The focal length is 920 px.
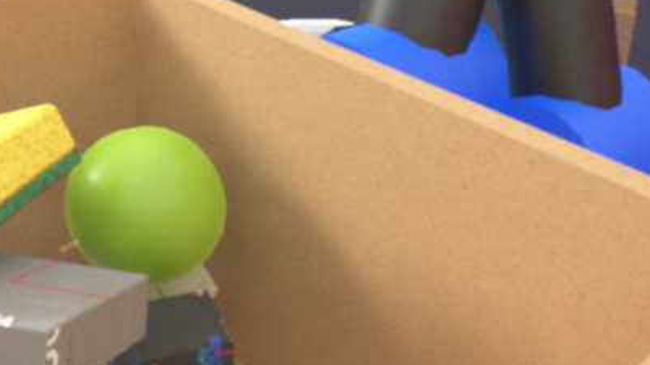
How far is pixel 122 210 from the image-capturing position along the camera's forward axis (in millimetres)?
432

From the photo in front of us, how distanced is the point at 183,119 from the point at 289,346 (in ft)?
0.457

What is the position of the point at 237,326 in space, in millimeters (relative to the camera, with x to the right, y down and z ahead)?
(-51, 85, 553)

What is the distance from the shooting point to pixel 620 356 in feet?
1.118

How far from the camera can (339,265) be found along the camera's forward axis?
45.6cm

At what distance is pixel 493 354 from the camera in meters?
0.393

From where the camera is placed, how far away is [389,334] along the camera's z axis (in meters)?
0.444

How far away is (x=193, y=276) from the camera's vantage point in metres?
0.503

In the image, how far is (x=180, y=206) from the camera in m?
0.438

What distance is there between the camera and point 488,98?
20.99 inches

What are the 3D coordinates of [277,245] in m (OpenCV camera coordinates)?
(-0.024, 0.033, 0.492)

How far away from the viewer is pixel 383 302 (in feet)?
1.441

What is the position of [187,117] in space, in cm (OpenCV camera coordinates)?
(-7.6, -3.6, 51.9)
